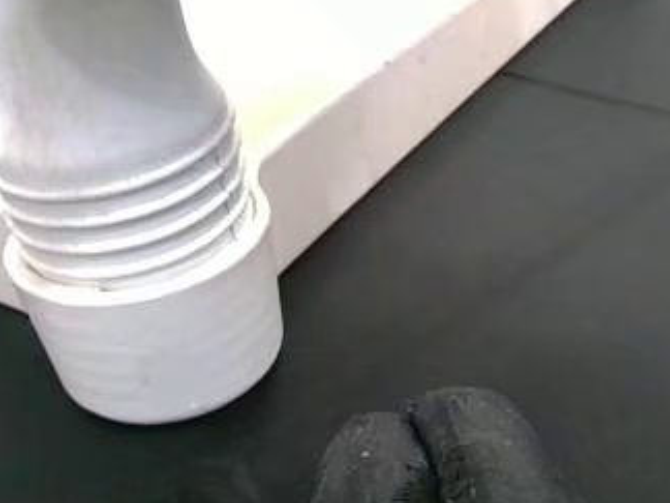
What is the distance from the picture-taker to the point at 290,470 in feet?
0.562

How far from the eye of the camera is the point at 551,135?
0.289m

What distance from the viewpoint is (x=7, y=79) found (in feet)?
0.470

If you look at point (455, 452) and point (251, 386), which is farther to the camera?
point (251, 386)

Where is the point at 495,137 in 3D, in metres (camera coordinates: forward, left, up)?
(0.290, -0.055, 0.038)

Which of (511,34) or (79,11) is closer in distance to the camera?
(79,11)

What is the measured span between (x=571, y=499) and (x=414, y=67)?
8.28 inches

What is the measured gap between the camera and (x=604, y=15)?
0.378 meters

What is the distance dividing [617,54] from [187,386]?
0.244 m

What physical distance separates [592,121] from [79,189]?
20.1 centimetres

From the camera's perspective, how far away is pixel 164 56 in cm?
14.8

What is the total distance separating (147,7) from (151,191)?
3.1 centimetres

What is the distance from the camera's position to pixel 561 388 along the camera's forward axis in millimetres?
186

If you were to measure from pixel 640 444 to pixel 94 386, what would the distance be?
115 millimetres

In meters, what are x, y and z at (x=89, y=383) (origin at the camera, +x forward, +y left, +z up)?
(0.176, 0.051, -0.028)

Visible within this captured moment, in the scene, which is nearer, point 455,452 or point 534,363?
point 455,452

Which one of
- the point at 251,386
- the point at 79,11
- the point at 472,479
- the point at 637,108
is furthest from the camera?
the point at 637,108

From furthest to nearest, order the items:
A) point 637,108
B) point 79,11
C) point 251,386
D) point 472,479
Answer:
point 637,108 → point 251,386 → point 79,11 → point 472,479

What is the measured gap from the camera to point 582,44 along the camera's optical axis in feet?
1.159

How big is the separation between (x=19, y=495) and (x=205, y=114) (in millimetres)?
89

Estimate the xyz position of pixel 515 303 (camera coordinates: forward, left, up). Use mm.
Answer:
(214, -46, -14)

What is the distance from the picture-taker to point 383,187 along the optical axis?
0.268 metres

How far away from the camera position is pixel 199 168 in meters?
0.156
